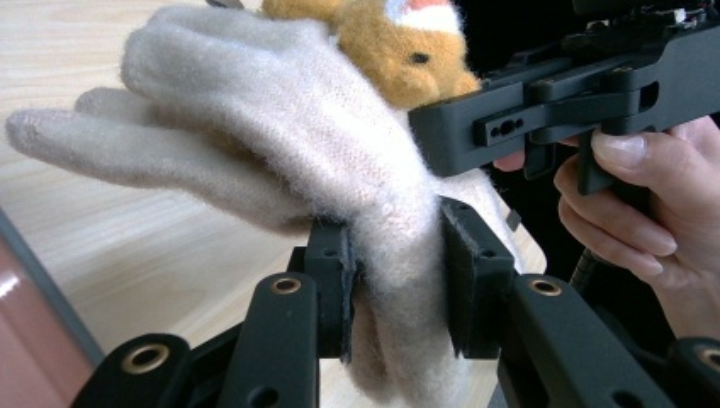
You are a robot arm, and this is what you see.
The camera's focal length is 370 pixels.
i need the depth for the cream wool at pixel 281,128 7.9 centimetres
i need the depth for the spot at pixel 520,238 54.1 centimetres
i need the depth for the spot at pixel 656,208 16.9 centimetres
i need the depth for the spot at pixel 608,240 18.2 centimetres
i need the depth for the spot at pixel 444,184 13.6 centimetres
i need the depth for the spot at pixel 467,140 12.2 centimetres
